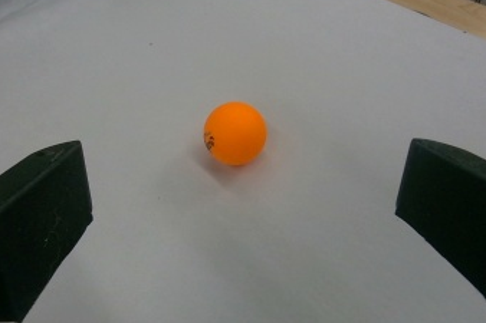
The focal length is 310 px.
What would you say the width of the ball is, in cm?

4 centimeters

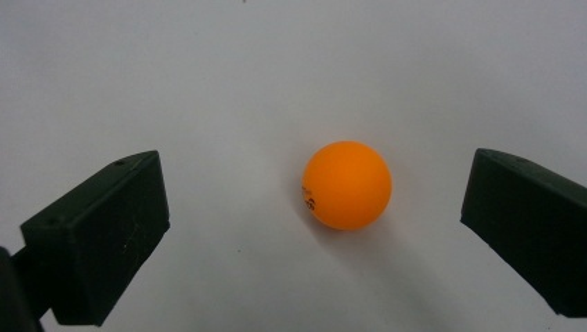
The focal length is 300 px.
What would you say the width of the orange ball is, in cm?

4 centimeters

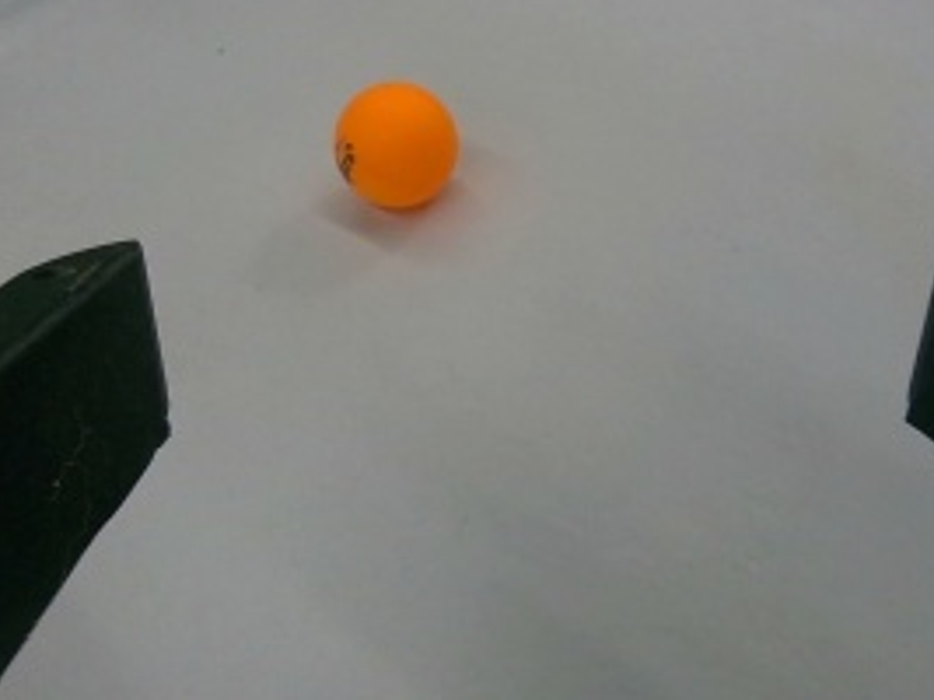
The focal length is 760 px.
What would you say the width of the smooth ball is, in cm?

4 centimeters

